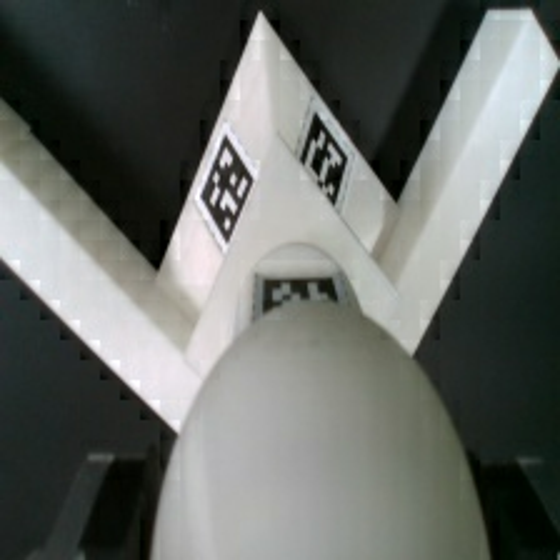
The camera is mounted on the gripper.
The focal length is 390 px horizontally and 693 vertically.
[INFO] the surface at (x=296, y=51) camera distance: 7.2 in.
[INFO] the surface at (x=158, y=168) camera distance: 7.4 in.
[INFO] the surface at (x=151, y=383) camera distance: 6.8 in.
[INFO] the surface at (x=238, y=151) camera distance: 6.9 in.
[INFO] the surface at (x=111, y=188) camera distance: 7.4 in.
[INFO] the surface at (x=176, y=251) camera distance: 7.3 in.
